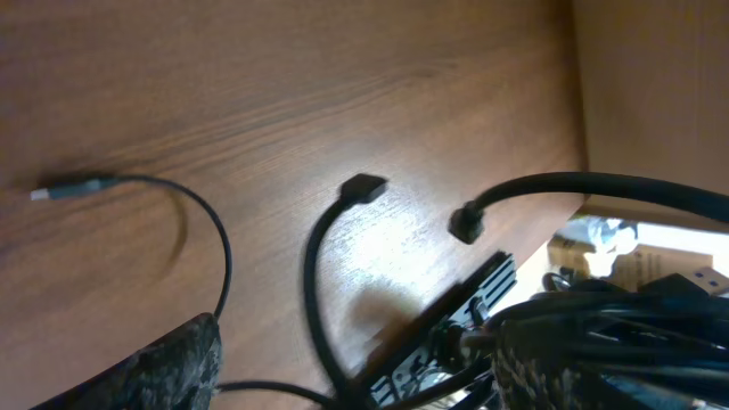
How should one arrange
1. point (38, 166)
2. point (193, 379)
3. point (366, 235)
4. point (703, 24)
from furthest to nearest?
point (703, 24) → point (366, 235) → point (38, 166) → point (193, 379)

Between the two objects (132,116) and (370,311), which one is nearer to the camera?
(132,116)

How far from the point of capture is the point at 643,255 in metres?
2.656

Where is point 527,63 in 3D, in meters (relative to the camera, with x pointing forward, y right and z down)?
(0.631, 0.279, -0.245)

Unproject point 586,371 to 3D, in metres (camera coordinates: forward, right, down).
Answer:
(0.066, 0.040, 0.030)

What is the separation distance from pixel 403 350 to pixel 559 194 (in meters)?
0.479

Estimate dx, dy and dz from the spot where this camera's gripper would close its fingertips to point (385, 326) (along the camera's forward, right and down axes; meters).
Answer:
(0.402, 0.028, 0.129)

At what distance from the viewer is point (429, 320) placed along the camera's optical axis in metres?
0.544

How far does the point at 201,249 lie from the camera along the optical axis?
0.344m

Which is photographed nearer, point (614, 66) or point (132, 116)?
point (132, 116)

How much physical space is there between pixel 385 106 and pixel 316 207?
0.507 ft

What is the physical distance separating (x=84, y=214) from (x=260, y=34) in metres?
0.220

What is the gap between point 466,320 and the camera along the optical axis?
1.817 feet

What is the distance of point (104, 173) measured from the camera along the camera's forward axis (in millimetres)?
293

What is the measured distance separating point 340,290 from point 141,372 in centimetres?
38.7

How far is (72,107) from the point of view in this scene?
0.277 meters

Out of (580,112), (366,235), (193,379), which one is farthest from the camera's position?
(580,112)

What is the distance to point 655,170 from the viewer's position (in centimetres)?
73.1

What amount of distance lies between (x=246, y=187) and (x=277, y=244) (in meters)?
0.069

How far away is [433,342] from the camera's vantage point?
0.517 meters

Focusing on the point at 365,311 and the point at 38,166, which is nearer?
the point at 38,166

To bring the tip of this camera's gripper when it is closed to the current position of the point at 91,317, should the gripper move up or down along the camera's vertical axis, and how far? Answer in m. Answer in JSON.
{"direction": "down", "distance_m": 0.057}

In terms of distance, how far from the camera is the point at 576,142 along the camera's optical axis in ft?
2.536

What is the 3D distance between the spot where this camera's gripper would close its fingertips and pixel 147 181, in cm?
28.8

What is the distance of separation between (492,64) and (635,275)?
2938 millimetres

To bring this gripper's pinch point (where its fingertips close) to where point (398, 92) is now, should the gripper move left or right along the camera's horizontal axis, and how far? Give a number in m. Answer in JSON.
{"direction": "right", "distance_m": 0.042}

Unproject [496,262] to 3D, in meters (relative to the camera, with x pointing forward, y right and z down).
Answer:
(0.630, 0.223, 0.097)
